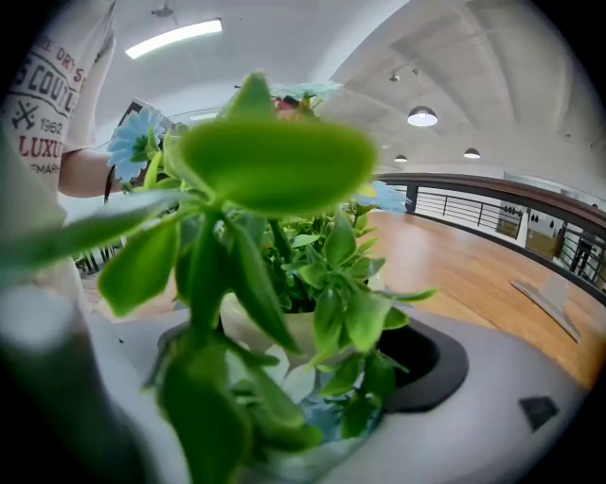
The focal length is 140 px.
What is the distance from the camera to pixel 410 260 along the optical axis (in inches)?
8.60

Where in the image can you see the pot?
(254, 326)
